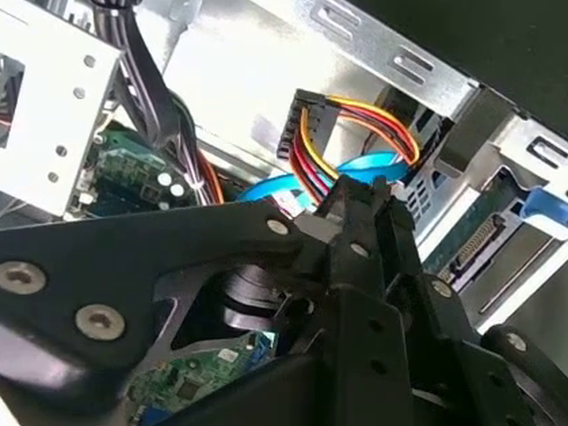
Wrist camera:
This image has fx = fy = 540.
Please report the distance between the lens and point column 180, row 57. In inches, please. -> Roughly 12.4 inches.
Of point column 567, row 327 and point column 528, row 63, which one is farther from the camera? -> Point column 567, row 327 is more distant.
Can you tell how far point column 449, row 26 is from the camera, in inches? -> That's 5.0 inches.
distance from camera to point column 460, row 396, in inches? -> Maybe 3.4 inches.
How far off is point column 252, row 101 from whoever took this picture, in inches? -> 12.7 inches.
